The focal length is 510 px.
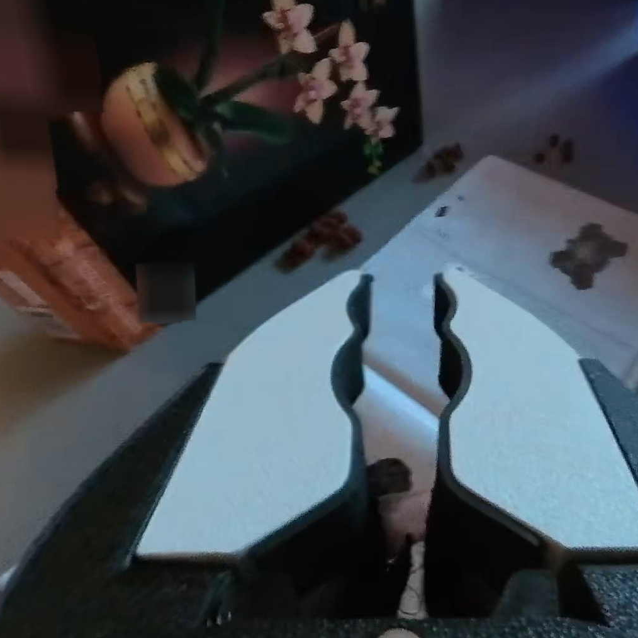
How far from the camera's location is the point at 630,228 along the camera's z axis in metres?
0.30

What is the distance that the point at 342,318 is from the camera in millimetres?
107

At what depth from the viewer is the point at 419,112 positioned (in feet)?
1.22

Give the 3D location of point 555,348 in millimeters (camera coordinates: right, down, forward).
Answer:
(46, 6, 92)

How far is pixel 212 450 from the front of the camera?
0.08 m

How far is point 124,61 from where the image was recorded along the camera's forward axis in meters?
0.24

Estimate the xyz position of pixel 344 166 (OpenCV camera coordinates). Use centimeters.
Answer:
(2.1, -10.7, 35.5)

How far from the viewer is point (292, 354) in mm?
99

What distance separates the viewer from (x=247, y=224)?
333mm

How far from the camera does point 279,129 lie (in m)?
0.31

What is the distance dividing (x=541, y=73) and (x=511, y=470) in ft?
1.51

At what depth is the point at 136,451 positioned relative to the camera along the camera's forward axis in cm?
8.4

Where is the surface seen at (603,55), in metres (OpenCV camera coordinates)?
(0.260, -0.241, 0.421)
